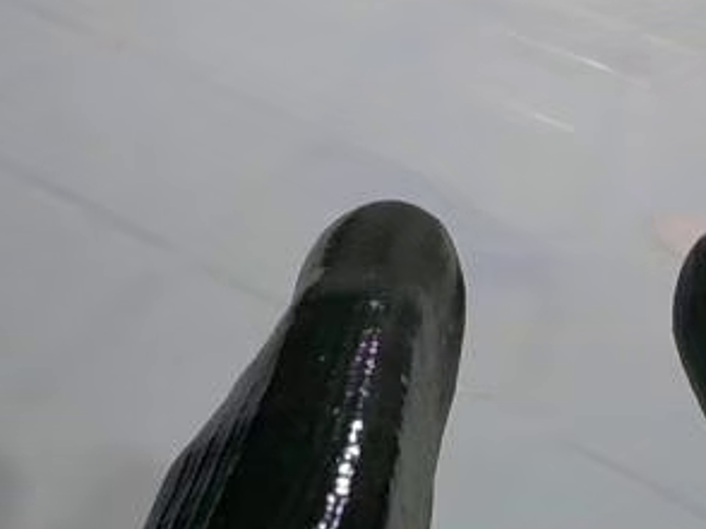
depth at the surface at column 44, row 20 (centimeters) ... 46
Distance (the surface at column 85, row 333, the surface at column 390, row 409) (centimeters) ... 23
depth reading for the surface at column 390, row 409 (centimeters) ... 7
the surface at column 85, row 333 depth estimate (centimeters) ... 28
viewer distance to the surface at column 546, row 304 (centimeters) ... 34
